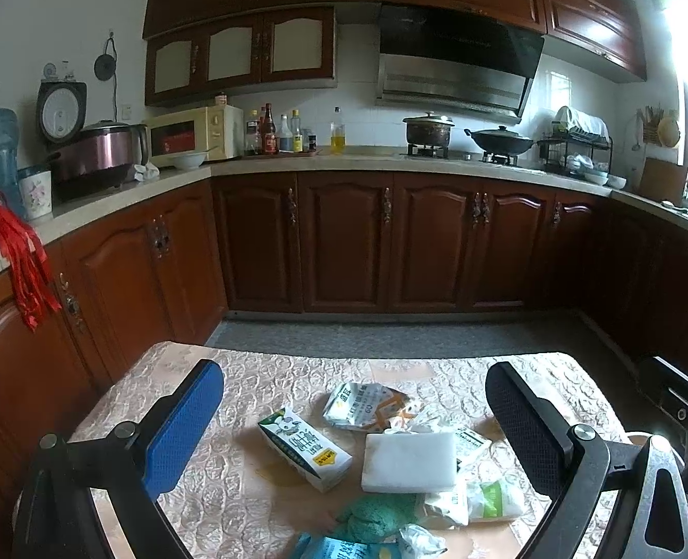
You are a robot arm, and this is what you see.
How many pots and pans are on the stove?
There are two on the stove.
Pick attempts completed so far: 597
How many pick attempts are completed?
597 pick attempts
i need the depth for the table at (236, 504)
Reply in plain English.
About 0.28 metres.
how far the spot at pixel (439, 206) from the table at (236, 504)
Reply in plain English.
About 1.28 metres apart.
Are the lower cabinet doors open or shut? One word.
Shut
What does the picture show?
A kitchen with dark reddish-brown cabinets, seen over a cloth-covered table holding a few packages, with two black gripper jaws at the sides.
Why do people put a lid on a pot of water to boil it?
The lid traps heat, so the water boils faster.
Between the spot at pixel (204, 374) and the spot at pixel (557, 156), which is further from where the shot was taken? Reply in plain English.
It would be the spot at pixel (557, 156).
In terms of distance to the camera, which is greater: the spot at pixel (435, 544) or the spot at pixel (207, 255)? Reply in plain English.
The spot at pixel (207, 255), by depth.
